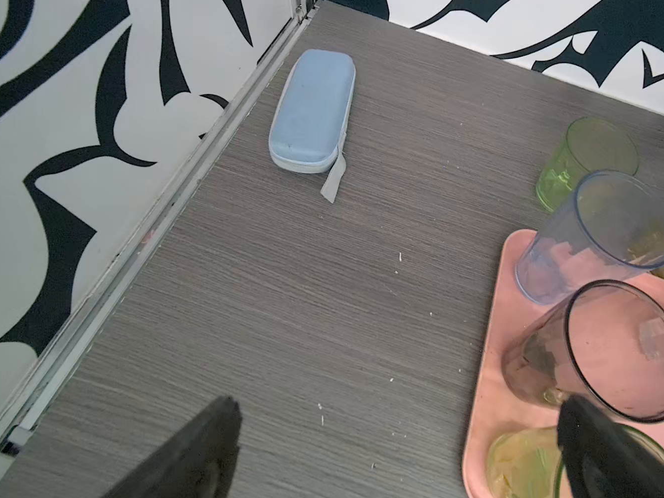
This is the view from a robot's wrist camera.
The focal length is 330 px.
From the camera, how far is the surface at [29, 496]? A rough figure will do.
0.32 m
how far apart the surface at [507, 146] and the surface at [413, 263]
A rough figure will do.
0.22 m
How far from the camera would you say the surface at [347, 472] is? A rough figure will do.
0.30 m
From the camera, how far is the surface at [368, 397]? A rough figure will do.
0.32 m
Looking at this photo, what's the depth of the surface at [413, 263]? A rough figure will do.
0.37 m
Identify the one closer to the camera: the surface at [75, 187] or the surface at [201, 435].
the surface at [201, 435]
